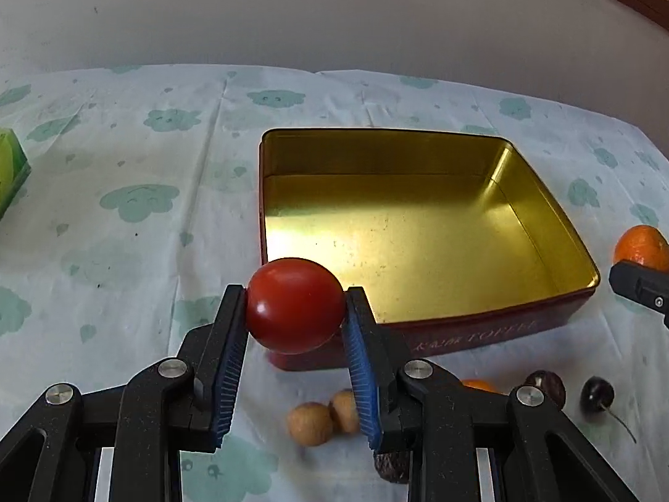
<question>Reply with right or left: which side of the dark cherry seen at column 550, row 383 is the red tomato seen at column 296, row 302 on in the image?</question>
<answer>left</answer>
<question>Suppose the fingers open to 50 millimeters. Is the red tomato seen at column 296, row 302 too wide to slip between them? Write 1 for yes and 0 for no.</question>
<answer>0</answer>
<question>Going by the picture alone, is the dark cherry up or down from the red tomato seen at column 296, row 302? One word.</question>
<answer>down</answer>
<question>To get to the red tomato seen at column 296, row 302, which way along the depth axis does the dark cherry move, closer to the camera or farther from it?</question>
<answer>closer</answer>
